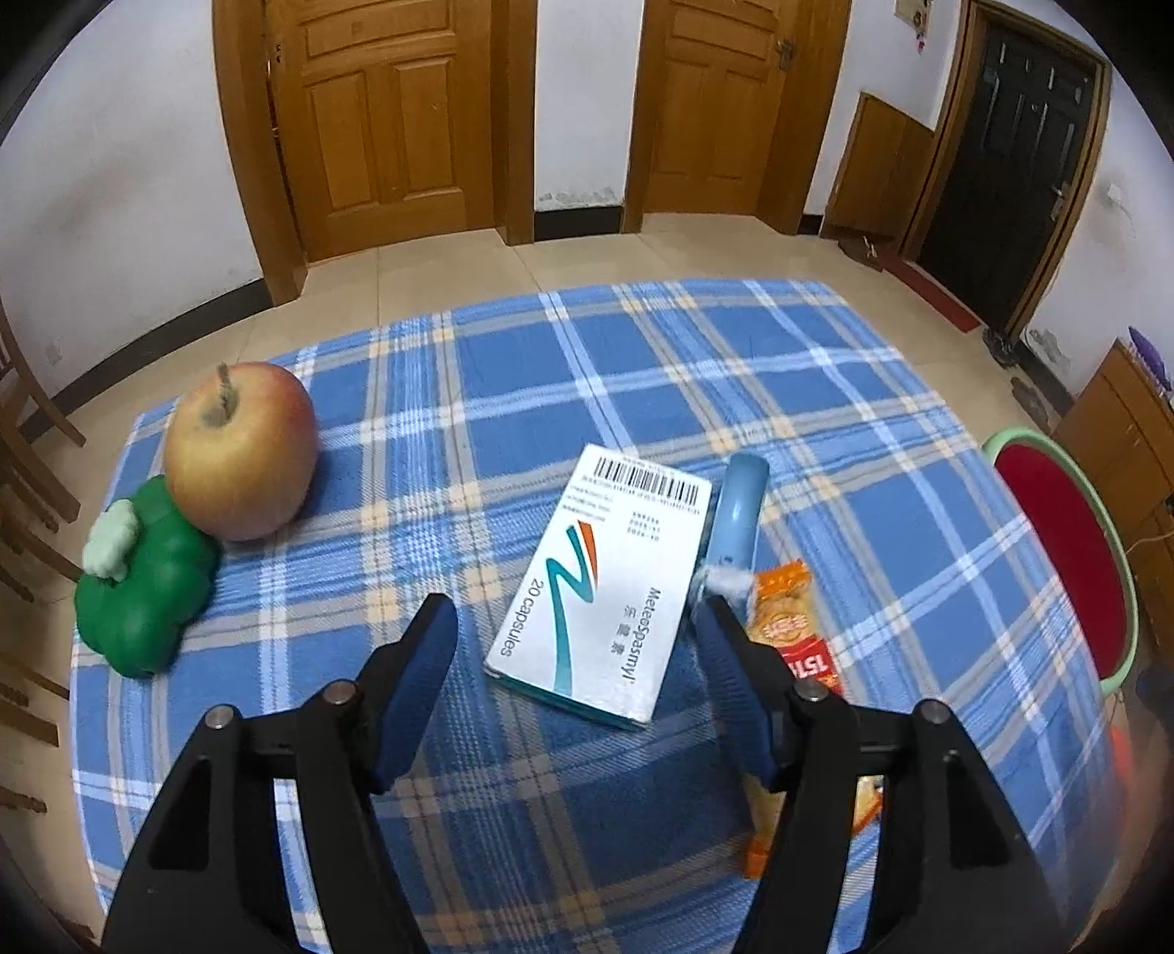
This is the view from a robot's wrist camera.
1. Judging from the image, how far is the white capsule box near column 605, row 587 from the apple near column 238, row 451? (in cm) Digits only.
13.2
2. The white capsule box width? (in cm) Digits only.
4.9
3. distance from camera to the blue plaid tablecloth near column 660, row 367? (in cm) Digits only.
22.6
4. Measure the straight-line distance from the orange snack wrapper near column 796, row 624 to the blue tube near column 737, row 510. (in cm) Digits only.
4.5
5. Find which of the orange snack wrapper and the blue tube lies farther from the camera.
blue tube
